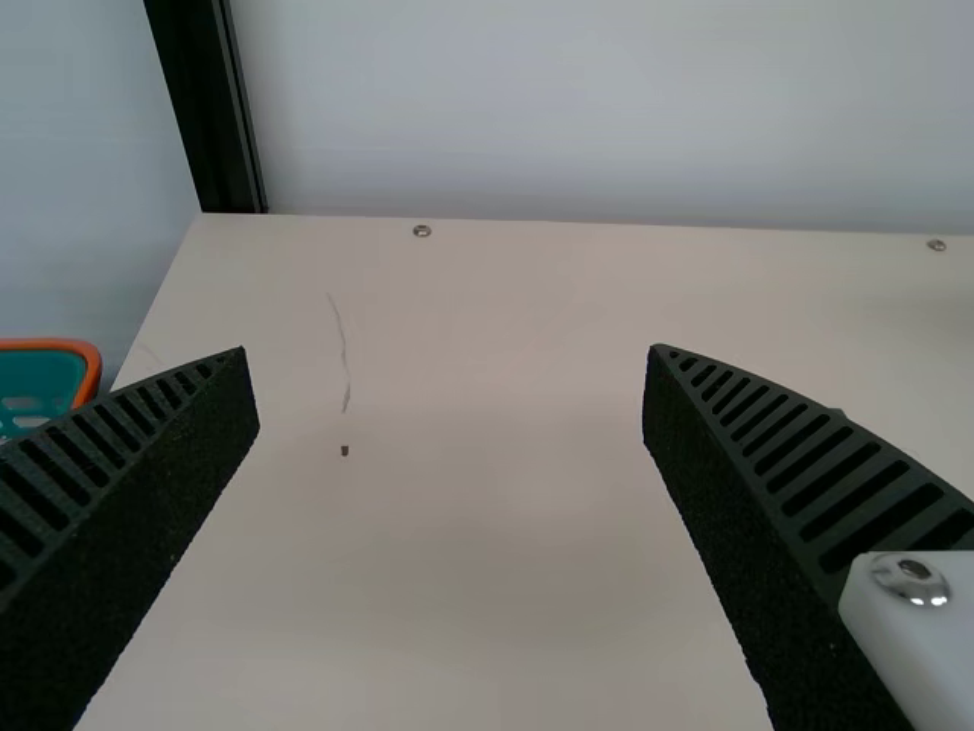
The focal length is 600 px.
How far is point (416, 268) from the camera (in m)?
0.423
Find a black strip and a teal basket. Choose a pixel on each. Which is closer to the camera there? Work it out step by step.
Black strip: pixel (194, 34), depth ≈ 36.8 cm
Teal basket: pixel (41, 381), depth ≈ 40.5 cm
Comparison: 36.8 < 40.5
Closer: black strip
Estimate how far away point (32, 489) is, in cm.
8.0
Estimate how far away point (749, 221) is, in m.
0.546
